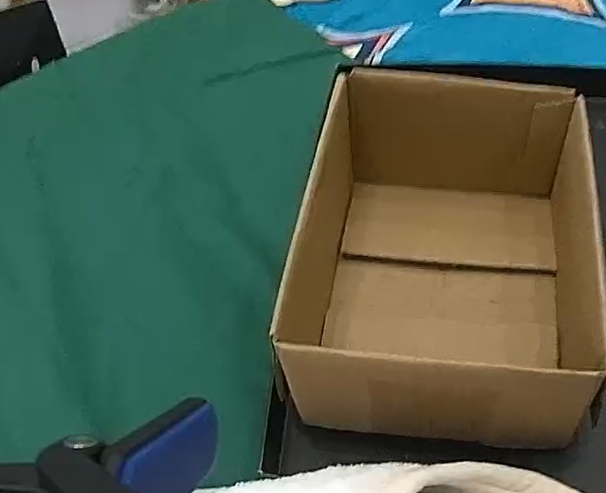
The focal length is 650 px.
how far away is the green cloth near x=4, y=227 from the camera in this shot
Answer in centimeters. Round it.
Maybe 48 centimeters.

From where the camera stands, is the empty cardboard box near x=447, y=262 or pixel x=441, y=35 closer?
Should be the empty cardboard box near x=447, y=262.

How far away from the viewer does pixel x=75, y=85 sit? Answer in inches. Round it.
Roughly 23 inches from the viewpoint.

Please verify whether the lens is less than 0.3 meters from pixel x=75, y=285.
No

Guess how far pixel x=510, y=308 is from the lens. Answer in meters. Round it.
0.35 meters.

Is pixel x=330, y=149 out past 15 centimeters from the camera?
Yes

